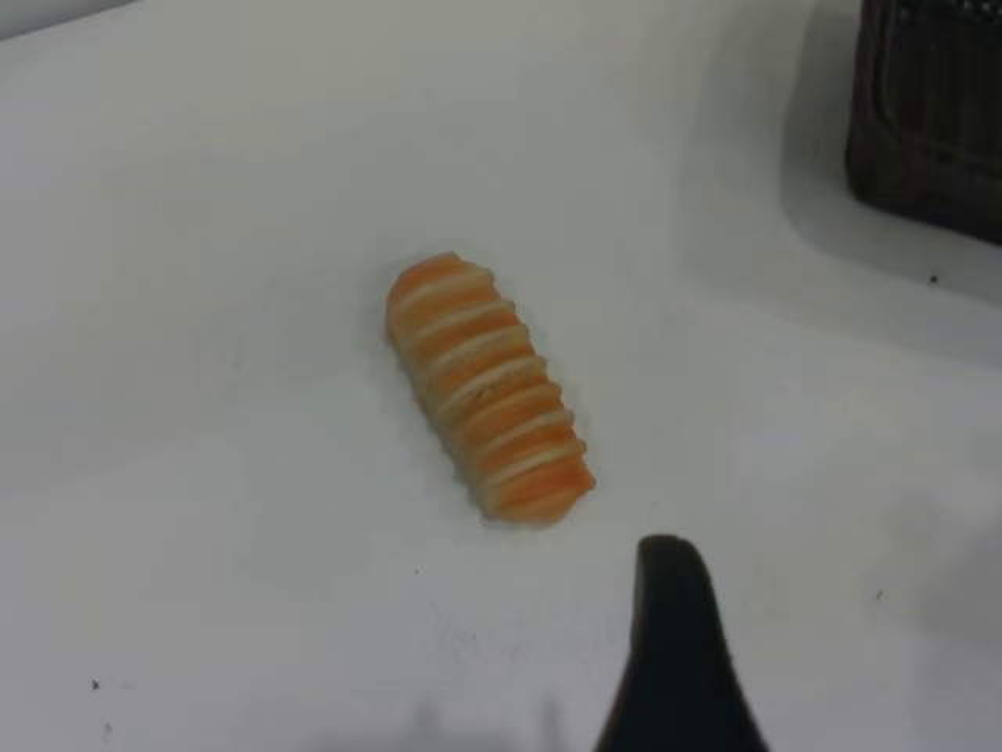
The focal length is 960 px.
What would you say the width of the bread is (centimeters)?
6.5
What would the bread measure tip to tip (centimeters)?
14.8
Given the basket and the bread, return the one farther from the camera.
basket
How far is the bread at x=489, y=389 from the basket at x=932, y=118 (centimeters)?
30.9
